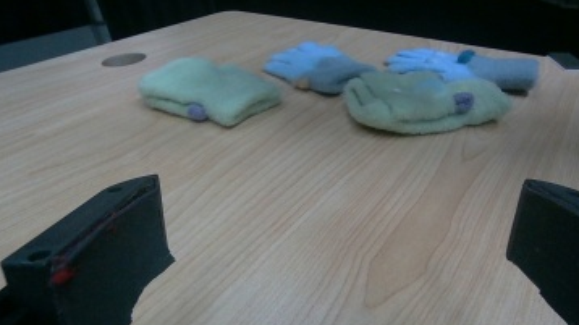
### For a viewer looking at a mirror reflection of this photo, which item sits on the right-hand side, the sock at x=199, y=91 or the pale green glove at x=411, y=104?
The sock

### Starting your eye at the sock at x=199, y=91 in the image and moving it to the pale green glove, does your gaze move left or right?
Right

